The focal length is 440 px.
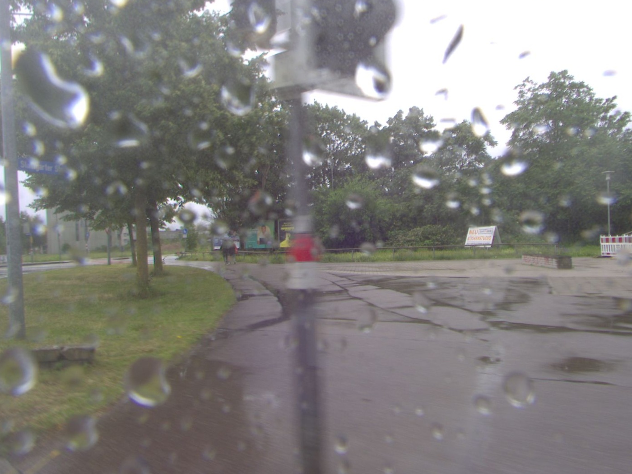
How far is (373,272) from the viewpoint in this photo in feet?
60.8

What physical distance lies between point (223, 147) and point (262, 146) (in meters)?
1.07

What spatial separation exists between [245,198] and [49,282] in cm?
2738

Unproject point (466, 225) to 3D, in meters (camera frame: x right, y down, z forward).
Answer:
(13.08, -0.99, 37.92)

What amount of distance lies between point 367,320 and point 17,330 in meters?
5.57

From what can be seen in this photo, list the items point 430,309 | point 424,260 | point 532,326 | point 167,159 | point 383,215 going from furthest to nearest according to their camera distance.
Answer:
point 383,215 → point 424,260 → point 167,159 → point 430,309 → point 532,326

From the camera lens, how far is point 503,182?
39726mm

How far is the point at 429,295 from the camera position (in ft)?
34.2

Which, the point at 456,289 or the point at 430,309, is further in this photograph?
the point at 456,289

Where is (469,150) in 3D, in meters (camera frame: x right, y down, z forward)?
(14.74, -7.98, 42.00)

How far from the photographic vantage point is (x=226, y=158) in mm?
11395

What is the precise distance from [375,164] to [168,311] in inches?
1577

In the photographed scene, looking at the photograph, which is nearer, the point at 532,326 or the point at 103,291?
the point at 532,326

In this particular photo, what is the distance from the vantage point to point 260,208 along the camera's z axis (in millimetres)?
43127

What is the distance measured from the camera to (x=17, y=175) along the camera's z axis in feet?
23.6

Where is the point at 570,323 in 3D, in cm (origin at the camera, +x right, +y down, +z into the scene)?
(394, 129, 666)

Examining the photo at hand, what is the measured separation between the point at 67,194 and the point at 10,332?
1101cm

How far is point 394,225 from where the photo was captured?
1577 inches

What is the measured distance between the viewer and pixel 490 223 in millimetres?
37459

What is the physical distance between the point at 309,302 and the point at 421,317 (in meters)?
3.16

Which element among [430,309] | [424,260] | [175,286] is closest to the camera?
[430,309]

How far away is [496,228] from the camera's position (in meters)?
30.9

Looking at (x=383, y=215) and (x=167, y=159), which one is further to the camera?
(x=383, y=215)
